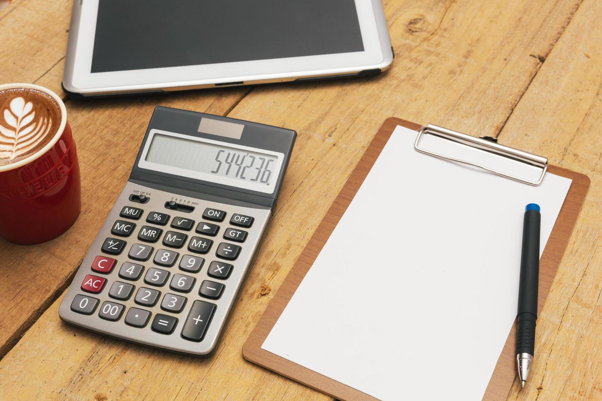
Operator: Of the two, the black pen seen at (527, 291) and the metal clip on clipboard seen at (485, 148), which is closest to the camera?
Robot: the black pen
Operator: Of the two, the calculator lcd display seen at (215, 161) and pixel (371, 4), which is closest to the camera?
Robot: the calculator lcd display seen at (215, 161)
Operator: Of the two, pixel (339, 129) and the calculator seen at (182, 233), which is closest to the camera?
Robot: the calculator seen at (182, 233)
